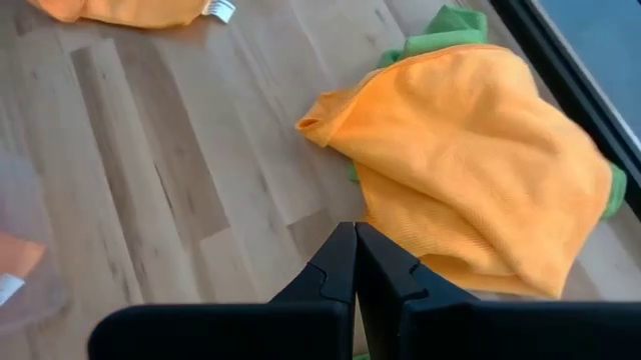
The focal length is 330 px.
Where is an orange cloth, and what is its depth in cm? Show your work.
Pixel: (486, 174)
Endpoints: (383, 69), (565, 279)
Apparent span = √((565 - 383)² + (279 - 69)²) = 278 px
Physical span ≈ 21.2 cm
Depth = focal length · physical span / apparent span = 330 · 21.2 / 278 = 25.2 cm
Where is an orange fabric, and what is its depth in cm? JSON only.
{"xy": [21, 253], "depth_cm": 27.4}
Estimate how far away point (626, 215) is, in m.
0.28
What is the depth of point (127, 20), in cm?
32.6
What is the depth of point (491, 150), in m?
0.24
